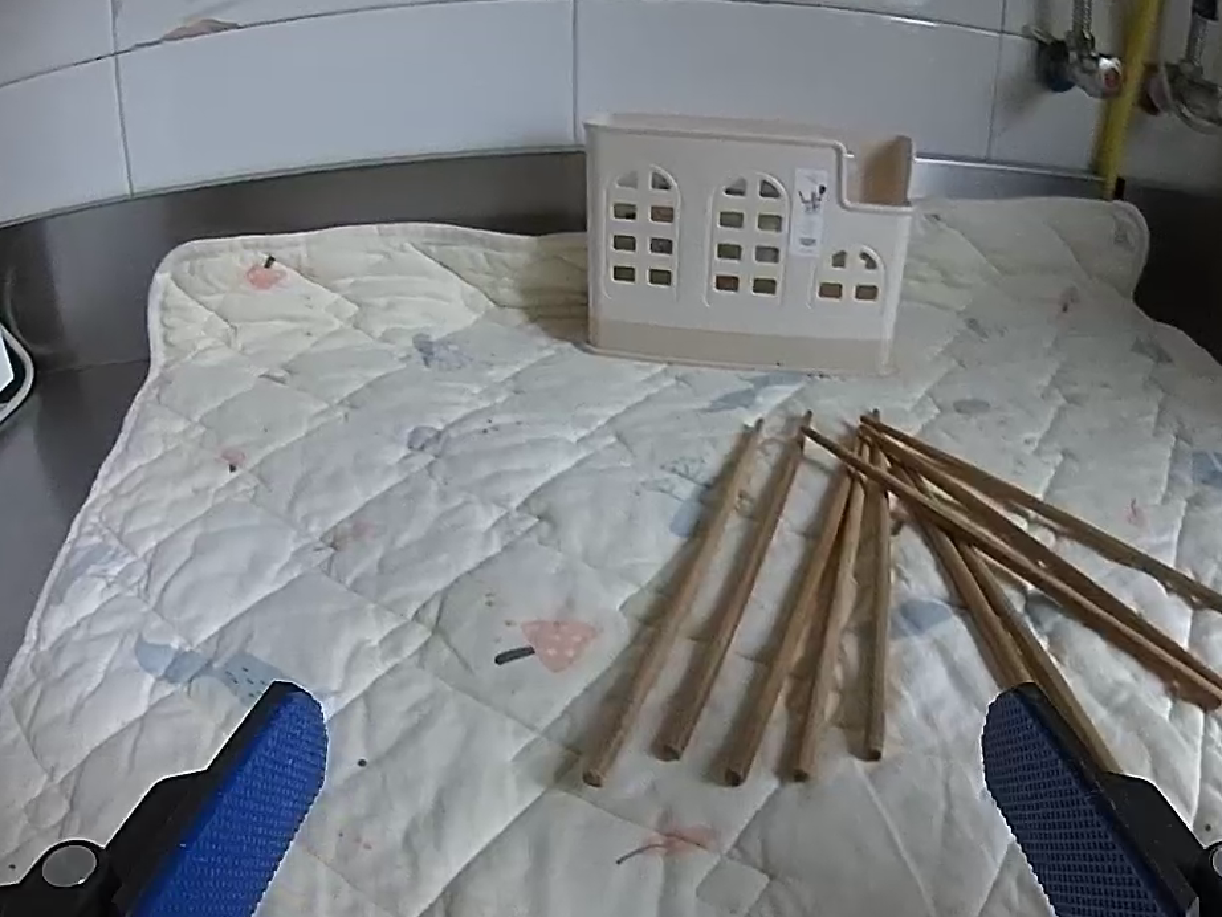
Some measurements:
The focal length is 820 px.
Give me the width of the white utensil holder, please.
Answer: About 7.4 inches
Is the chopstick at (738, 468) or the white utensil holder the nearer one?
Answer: The chopstick
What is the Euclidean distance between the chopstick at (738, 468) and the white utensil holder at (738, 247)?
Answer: About 5.8 inches
